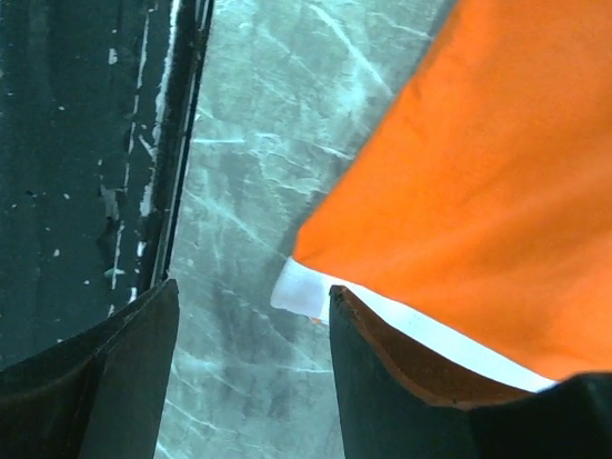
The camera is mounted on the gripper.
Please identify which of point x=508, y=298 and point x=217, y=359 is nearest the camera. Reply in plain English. Measured from the camera, the closer of point x=508, y=298 and point x=217, y=359 is point x=508, y=298.
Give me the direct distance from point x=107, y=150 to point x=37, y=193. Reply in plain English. Between point x=107, y=150 and point x=37, y=193, the distance is 3.4 cm.
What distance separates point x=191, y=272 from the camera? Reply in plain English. Point x=191, y=272 lies at roughly 18.0 cm from the camera.
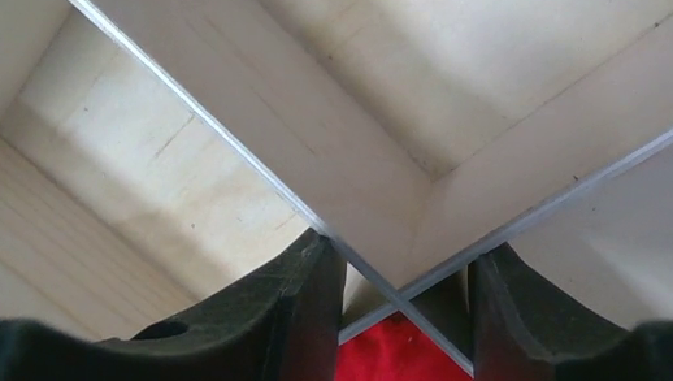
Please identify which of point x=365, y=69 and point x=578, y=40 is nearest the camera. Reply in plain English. Measured from the camera, the closer of point x=365, y=69 and point x=578, y=40 is point x=578, y=40.
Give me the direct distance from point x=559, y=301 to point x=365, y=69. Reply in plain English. Between point x=559, y=301 and point x=365, y=69, the distance is 8.5 cm.
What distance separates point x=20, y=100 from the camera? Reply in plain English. Point x=20, y=100 lies at roughly 19.2 cm from the camera.
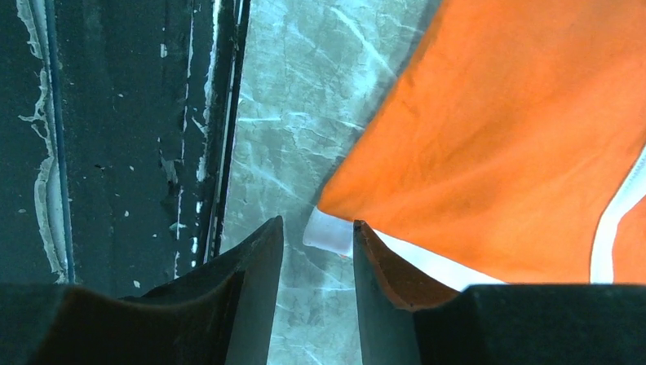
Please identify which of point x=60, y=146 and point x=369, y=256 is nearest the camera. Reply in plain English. Measured from the camera, the closer of point x=60, y=146 and point x=369, y=256 is point x=369, y=256.
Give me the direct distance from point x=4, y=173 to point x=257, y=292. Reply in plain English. Between point x=4, y=173 and point x=257, y=292, the distance is 13.7 cm.
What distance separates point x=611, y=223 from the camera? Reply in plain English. Point x=611, y=223 lies at roughly 15.6 cm from the camera.
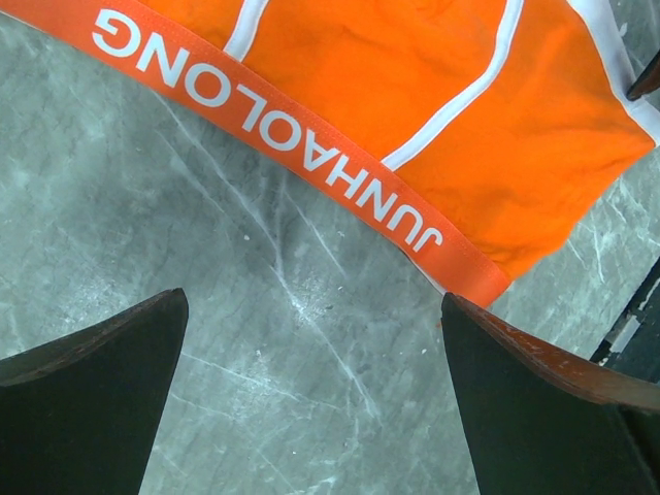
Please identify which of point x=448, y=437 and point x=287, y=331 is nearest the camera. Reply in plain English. Measured from the camera, the closer of point x=448, y=437 and point x=287, y=331 is point x=287, y=331.
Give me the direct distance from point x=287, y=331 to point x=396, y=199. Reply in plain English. Between point x=287, y=331 and point x=396, y=199, the distance is 9.2 cm.
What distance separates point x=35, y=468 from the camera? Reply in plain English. Point x=35, y=468 lies at roughly 7.4 cm from the camera.
